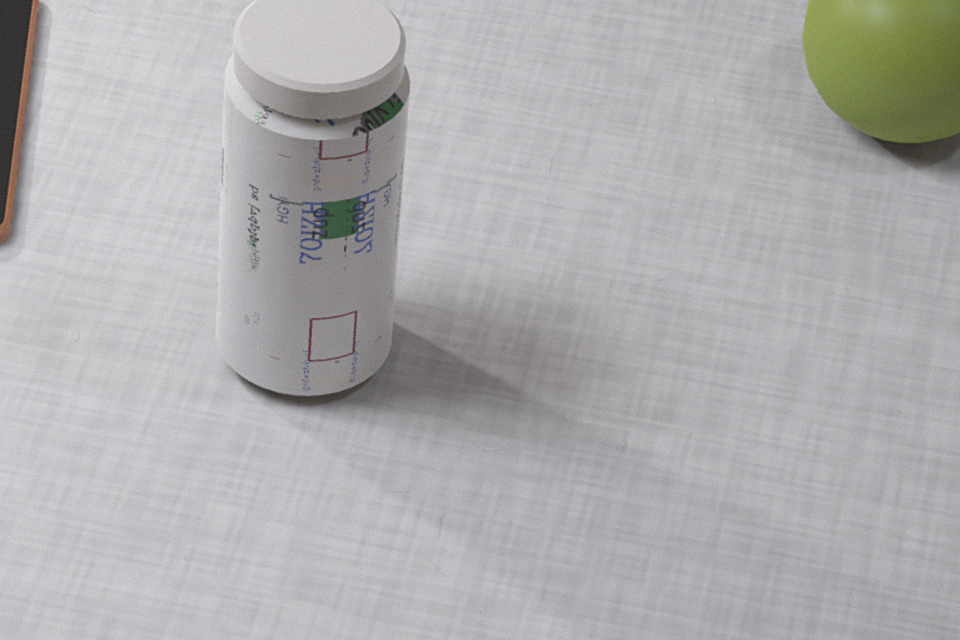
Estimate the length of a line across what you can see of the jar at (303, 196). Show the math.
Physical size ≈ 6.1 cm
Edge pixels: (221, 194), (401, 200)
Apparent size = √((401 − 221)² + (200 − 194)²) = 180 px
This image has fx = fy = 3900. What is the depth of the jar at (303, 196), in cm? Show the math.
Distance = focal length × physical size ÷ apparent size = 3900 × 6.1 ÷ 180 = 132.2 cm
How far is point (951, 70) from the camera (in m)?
1.438
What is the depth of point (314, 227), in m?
1.301
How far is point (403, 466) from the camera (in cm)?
133.9
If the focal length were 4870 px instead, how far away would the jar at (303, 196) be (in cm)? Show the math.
Distance = focal length × physical size ÷ apparent size = 4870 × 6.1 ÷ 180 = 165.0 cm
